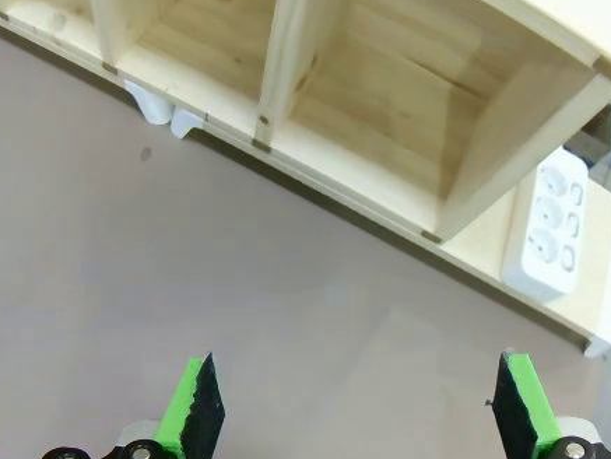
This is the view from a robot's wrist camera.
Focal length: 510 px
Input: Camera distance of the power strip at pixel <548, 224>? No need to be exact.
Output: around 48 centimeters
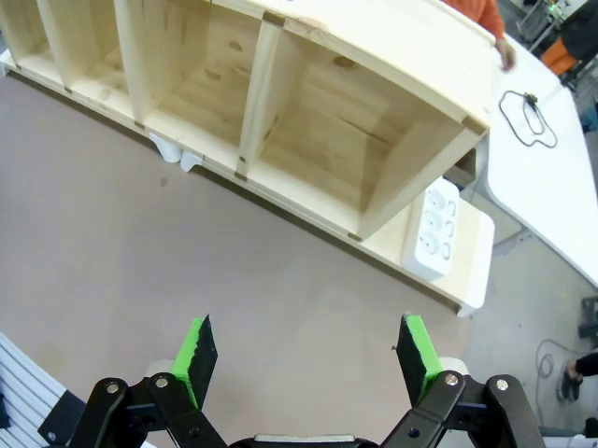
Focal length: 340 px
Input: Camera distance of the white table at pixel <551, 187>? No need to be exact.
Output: around 84 centimeters
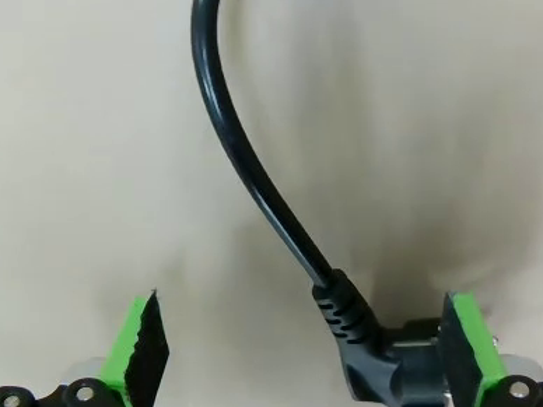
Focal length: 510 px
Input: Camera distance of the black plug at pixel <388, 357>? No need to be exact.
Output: around 16 centimeters
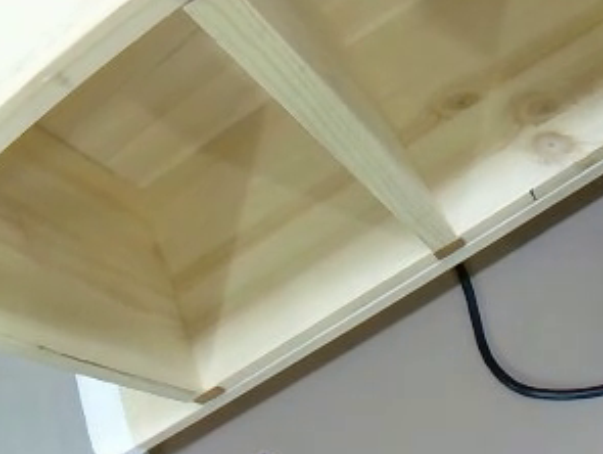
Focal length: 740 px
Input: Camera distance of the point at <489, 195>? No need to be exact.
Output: around 45 centimeters
